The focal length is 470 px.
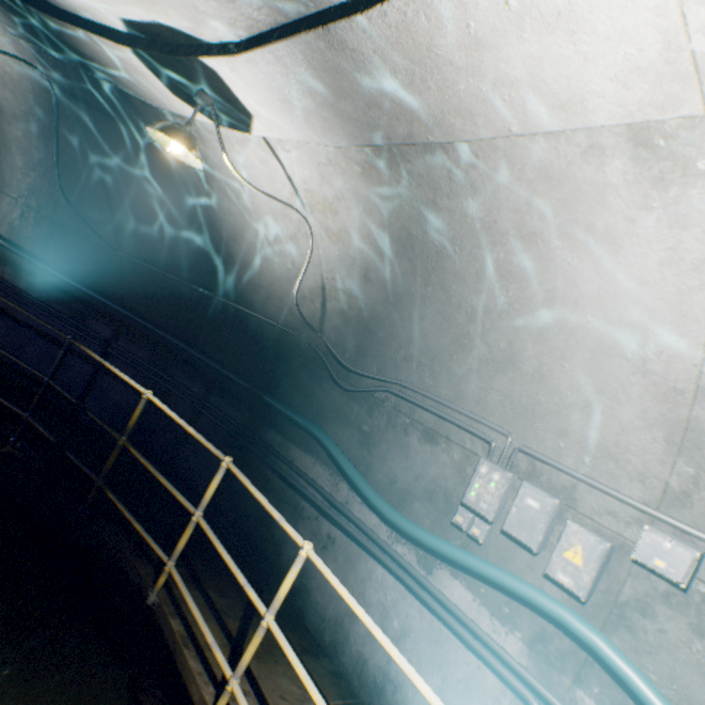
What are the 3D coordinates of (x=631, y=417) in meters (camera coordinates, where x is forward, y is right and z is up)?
(2.78, 1.72, -0.41)

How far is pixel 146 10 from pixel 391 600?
4.67 m

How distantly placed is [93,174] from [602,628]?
7.40m

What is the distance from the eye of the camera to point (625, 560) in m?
2.74

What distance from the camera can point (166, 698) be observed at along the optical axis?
3501mm

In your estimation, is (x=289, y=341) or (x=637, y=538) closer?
(x=637, y=538)

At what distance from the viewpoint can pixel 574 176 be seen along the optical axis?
2.47 m

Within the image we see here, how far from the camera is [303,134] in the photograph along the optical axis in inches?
146

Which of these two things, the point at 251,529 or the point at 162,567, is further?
the point at 251,529

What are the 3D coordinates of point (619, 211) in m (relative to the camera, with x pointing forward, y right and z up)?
(2.40, 1.37, 0.71)

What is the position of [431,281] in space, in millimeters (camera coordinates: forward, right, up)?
(3948, 674, 577)

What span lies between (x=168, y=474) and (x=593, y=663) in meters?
5.11

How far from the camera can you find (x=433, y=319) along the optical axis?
161 inches

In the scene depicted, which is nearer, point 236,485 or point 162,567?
point 162,567

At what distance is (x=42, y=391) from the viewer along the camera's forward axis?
5.17 metres

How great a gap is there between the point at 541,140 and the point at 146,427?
581 centimetres

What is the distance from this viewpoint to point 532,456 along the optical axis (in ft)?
11.0

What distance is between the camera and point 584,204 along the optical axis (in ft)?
8.30

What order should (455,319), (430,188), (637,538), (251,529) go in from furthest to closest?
(251,529)
(455,319)
(430,188)
(637,538)

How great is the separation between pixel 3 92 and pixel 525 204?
23.1 ft

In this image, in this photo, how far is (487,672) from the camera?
308 centimetres

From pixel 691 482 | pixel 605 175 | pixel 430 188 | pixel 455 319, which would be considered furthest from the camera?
pixel 455 319

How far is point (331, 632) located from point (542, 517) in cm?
233
